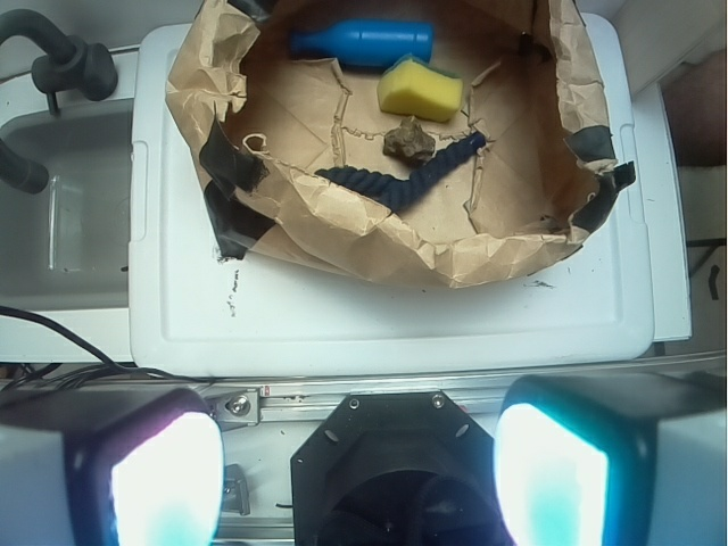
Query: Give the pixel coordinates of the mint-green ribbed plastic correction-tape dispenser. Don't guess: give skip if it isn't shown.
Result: skip
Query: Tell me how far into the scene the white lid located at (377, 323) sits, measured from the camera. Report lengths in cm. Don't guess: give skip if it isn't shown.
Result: around 28.5 centimetres
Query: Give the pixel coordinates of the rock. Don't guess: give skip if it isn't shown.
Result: (410, 140)
